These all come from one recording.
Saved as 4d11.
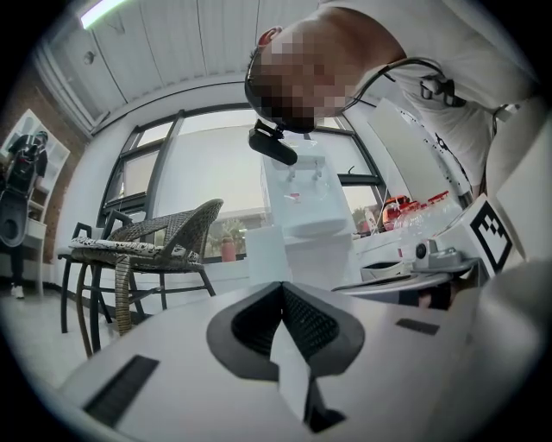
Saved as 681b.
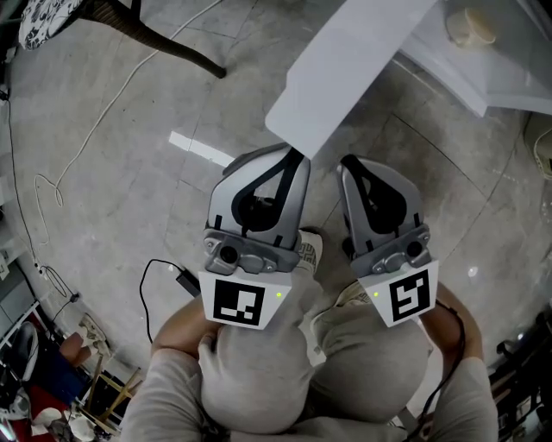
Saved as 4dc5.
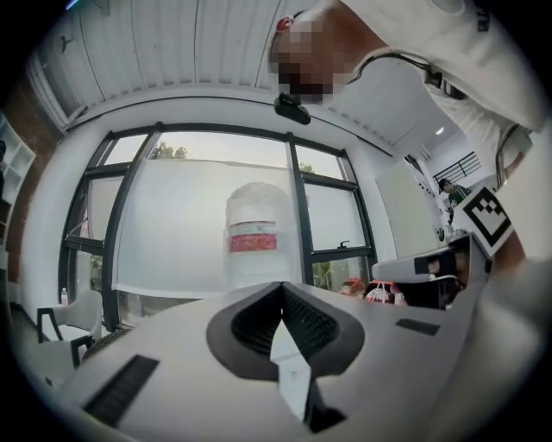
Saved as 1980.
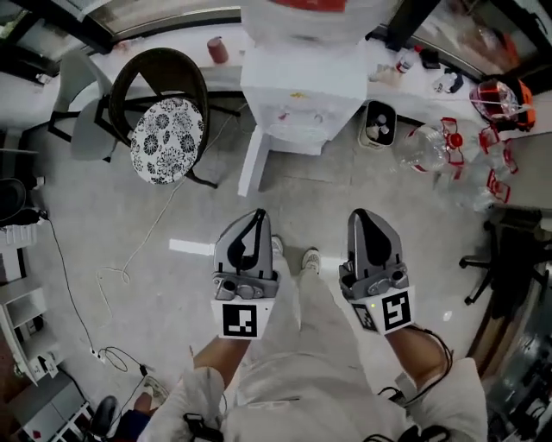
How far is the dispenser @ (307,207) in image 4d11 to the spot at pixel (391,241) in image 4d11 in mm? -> 865 mm.
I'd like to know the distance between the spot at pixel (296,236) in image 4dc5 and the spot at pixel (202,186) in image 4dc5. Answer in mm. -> 963 mm.
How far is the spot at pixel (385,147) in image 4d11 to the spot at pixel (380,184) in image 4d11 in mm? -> 478 mm.
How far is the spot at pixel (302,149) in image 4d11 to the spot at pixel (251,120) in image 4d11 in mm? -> 1559 mm.
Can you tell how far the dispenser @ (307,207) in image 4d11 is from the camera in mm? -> 459 mm.
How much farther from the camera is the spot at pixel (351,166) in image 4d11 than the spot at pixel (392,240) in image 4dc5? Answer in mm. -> 312 mm.
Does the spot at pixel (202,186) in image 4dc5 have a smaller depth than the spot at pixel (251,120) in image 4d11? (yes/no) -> Yes.
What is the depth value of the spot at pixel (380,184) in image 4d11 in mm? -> 1397 mm.
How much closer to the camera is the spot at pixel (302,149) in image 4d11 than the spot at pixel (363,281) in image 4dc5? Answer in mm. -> 826 mm.
